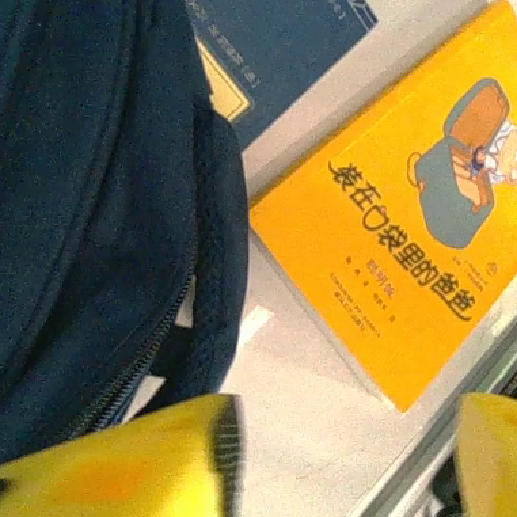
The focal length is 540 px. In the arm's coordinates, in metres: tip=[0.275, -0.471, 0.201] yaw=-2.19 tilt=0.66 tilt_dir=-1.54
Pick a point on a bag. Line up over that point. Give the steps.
Bag: pixel (54, 168)
Where the gripper would land: (155, 285)
Error right in the image ≈ -0.036 m
Error up in the image ≈ 0.049 m
Image right, in the arm's axes = (cos(yaw), sin(yaw)) = (cos(-2.19), sin(-2.19)) = (-0.580, -0.814)
Image up, in the arm's axes = (-sin(yaw), cos(yaw)) = (0.814, -0.580)
Move = error right * image right + error up * image up = -0.036 * (-0.580, -0.814) + 0.049 * (0.814, -0.580) = (0.061, 0.001) m
New position = tip + move = (0.275, -0.471) + (0.061, 0.001) = (0.336, -0.470) m
Distance to move = sqrt(0.061^2 + 0.001^2) = 0.061 m
Lined up before moving (within 0.02 m)? 0.061 >= 0.02, so no
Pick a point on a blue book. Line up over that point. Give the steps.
Blue book: pixel (265, 6)
Where the gripper would land: (155, 285)
Error right in the image ≈ 0.055 m
Error up in the image ≈ 0.125 m
Image right, in the arm's axes = (cos(yaw), sin(yaw)) = (cos(-2.19), sin(-2.19)) = (-0.580, -0.814)
Image up, in the arm's axes = (-sin(yaw), cos(yaw)) = (0.814, -0.580)
Move = error right * image right + error up * image up = 0.055 * (-0.580, -0.814) + 0.125 * (0.814, -0.580) = (0.070, -0.117) m
New position = tip + move = (0.275, -0.471) + (0.070, -0.117) = (0.345, -0.588) m
Distance to move = sqrt(0.070^2 + (-0.117)^2) = 0.136 m
Lined up before moving (within 0.02 m)? 0.136 >= 0.02, so no
